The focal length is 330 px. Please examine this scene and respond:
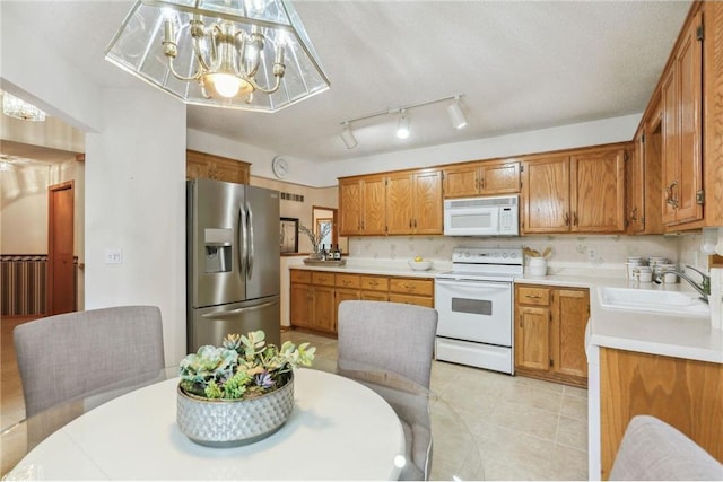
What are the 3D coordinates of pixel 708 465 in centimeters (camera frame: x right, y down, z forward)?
(49, 31, 46)

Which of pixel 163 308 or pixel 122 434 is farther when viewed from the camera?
pixel 163 308

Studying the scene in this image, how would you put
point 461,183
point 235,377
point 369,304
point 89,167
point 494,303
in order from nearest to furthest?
point 235,377 → point 369,304 → point 89,167 → point 494,303 → point 461,183

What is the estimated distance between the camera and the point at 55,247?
4.94 meters

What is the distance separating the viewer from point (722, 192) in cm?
112

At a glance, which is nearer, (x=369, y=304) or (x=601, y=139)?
(x=369, y=304)

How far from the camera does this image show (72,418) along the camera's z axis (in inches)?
41.4

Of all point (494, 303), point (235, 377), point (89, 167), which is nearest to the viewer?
point (235, 377)

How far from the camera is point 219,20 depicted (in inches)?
51.1

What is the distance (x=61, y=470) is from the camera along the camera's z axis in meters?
0.73

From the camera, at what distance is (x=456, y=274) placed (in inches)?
131

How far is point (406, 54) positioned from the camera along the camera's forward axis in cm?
202

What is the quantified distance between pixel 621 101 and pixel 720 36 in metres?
1.86

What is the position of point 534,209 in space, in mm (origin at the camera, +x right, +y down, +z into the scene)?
(1709, -312, 3250)

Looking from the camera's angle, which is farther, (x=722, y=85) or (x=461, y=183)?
(x=461, y=183)

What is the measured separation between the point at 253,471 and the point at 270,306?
2549mm

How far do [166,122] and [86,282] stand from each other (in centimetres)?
133

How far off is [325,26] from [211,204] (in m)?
1.67

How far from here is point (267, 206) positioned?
3.18 metres

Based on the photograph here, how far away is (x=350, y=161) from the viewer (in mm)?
4652

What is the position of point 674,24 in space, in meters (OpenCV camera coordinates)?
(1.64, -1.14, 1.73)

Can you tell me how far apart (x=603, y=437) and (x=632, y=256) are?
95.6 inches

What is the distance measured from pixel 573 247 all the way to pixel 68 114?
4282 millimetres
